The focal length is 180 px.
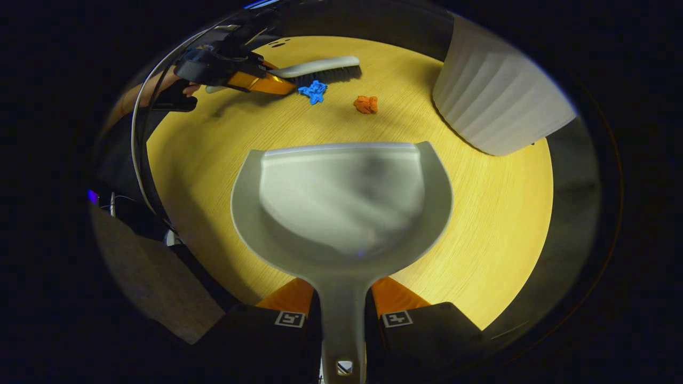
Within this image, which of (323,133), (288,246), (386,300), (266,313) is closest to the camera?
(266,313)

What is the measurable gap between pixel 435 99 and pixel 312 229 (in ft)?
0.956

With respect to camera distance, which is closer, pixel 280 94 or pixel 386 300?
pixel 386 300

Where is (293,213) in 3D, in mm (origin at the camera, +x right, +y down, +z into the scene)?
(-52, 20, 176)

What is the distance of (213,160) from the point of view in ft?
0.745

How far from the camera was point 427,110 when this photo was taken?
0.733 ft

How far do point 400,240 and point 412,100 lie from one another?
0.827 feet

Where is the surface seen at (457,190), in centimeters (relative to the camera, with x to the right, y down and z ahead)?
(15.7, -0.9, 19.6)

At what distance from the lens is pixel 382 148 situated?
0.598 ft

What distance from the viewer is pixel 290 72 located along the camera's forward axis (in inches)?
7.16

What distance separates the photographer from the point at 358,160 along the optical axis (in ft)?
0.609

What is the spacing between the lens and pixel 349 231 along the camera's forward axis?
167 millimetres

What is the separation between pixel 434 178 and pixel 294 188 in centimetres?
15.0

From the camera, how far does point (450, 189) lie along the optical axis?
0.131 metres

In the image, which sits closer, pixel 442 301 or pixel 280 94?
pixel 442 301

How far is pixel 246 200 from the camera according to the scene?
15.4 centimetres

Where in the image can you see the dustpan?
[341, 197]

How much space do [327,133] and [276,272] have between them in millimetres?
222
